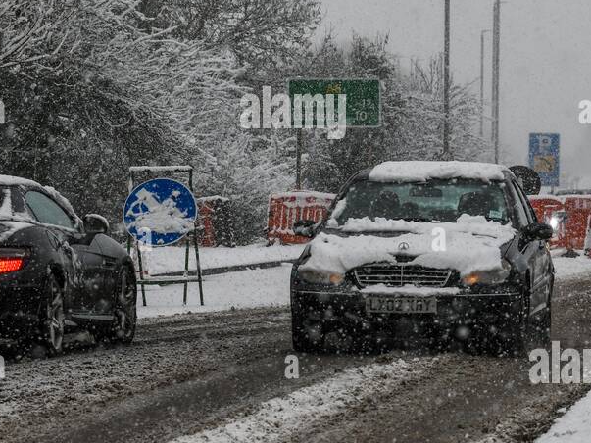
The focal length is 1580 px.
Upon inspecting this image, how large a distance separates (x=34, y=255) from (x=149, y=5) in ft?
95.0

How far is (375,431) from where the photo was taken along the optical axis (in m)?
8.84

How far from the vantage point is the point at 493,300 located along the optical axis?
41.4 feet

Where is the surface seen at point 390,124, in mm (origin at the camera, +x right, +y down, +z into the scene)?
(3228, -3278, 53573)

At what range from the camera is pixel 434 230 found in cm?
1327

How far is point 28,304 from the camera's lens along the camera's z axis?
1203 cm

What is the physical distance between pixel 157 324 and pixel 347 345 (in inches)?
140

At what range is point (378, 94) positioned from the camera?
39533 mm

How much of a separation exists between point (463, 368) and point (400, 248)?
4.11 ft

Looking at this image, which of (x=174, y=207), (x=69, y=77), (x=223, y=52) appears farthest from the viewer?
(x=223, y=52)

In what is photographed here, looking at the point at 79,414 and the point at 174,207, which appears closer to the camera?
the point at 79,414

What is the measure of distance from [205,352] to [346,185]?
222 centimetres

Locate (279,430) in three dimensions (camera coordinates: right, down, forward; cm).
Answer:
(-9, 116, 880)

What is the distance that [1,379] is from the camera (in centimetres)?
1107

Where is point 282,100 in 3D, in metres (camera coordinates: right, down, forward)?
(-0.35, -3.32, 43.28)

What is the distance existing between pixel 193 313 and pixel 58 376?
23.6ft

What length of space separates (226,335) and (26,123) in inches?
538

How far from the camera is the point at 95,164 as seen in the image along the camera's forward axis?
28.7 m

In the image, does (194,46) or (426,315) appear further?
(194,46)

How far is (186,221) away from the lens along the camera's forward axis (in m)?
18.9

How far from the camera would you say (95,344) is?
14302 mm

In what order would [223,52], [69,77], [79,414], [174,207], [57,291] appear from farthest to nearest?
[223,52] → [69,77] → [174,207] → [57,291] → [79,414]
